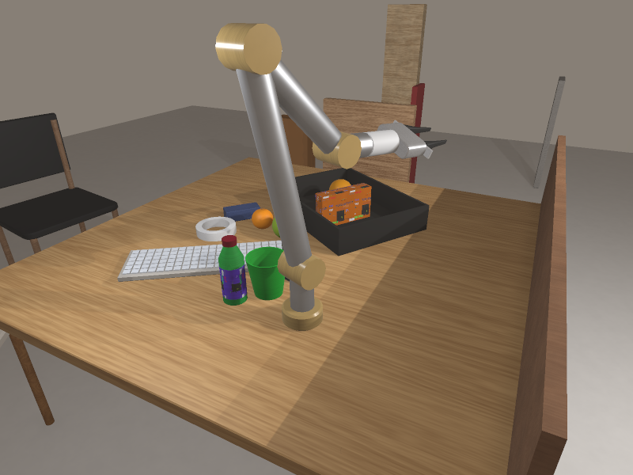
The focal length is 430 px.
Q: Going by depth from the camera, is the bottle at (232,272) the nearer one relative to the block at (240,211)?
A: yes
Q: Need depth of the cup at (265,276) from the camera.
A: Somewhere near 0.89 m.
Q: Which is the more faraway one, point (205,450) or point (420,209)?
A: Point (205,450) is the more distant one.
Q: Less than 2 m between the lens and point (13,344)?
A: yes
Q: Checking: how far is point (348,187) from my camera right now?
A: It's 1.26 m away.
Q: Work out how far point (25,169) is from the camera's viewpoint.
A: About 2.11 m.
Q: depth check: point (559,137) beyond point (42,268)?
A: yes
